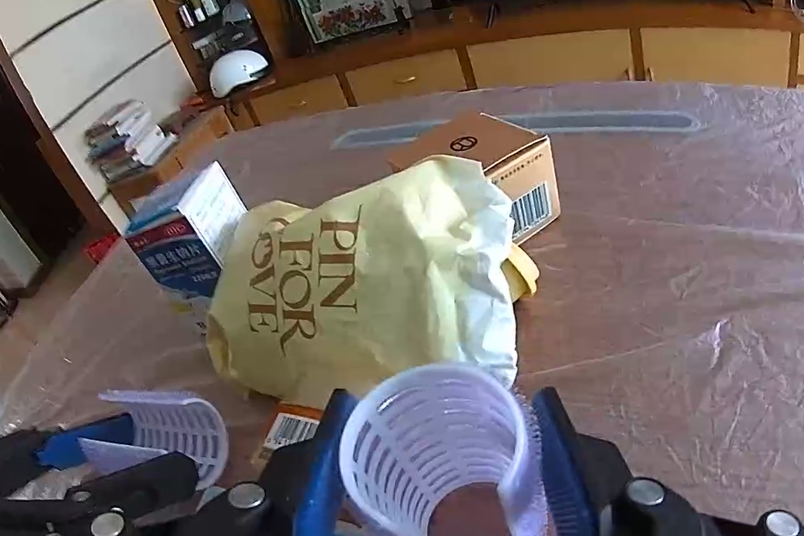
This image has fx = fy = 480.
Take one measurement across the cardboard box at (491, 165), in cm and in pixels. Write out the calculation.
True size ≈ 7.0 cm
Endpoints: (431, 130), (559, 206)
Size in the image = √((559 - 431)² + (206 - 130)²) = 149 px
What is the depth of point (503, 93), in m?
0.340
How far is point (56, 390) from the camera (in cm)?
23.3
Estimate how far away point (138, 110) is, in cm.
143.0
